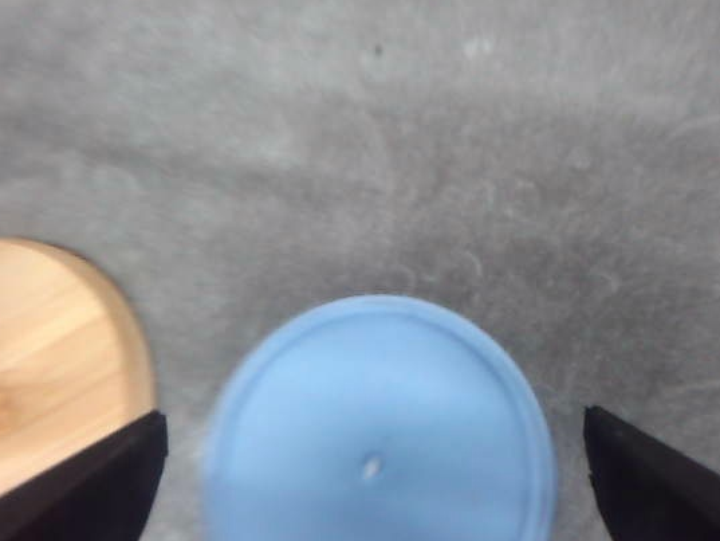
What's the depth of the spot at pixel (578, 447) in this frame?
That's 19.0 cm.

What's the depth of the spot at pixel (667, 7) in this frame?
That's 23.6 cm.

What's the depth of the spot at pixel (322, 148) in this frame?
That's 24.1 cm.

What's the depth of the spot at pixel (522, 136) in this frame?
That's 22.8 cm.

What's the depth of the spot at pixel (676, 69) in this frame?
That's 22.7 cm.

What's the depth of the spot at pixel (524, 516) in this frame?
That's 8.9 cm.

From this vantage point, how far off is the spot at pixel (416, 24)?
25.3 cm or so.

